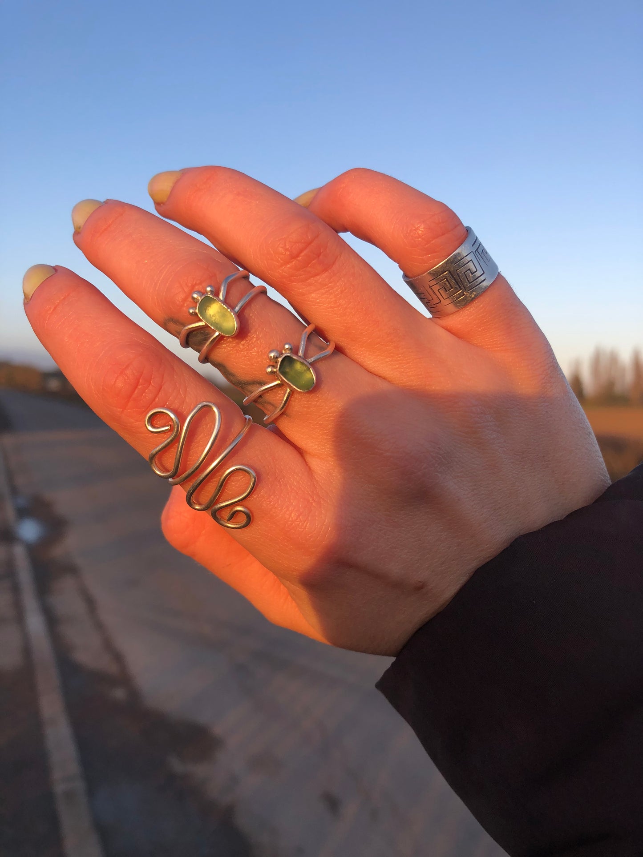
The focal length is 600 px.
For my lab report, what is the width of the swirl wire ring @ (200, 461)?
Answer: Roughly 2.0 cm.
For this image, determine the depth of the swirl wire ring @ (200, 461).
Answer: About 11.7 cm.
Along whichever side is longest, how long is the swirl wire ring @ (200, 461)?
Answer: Around 2.9 cm, longest side.
